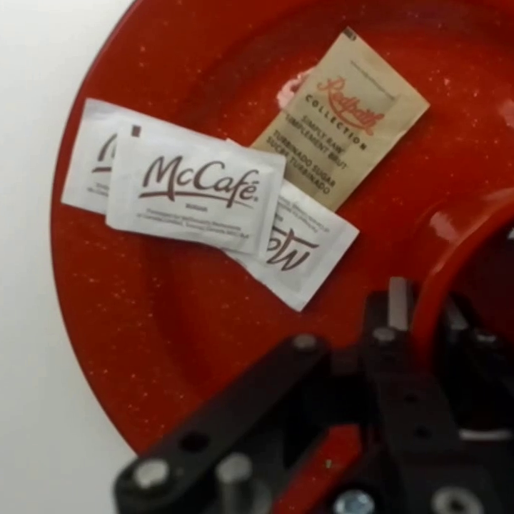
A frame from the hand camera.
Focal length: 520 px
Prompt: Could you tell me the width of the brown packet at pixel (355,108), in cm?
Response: roughly 6 centimetres

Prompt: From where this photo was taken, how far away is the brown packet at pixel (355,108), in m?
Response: 0.20 metres, roughly.

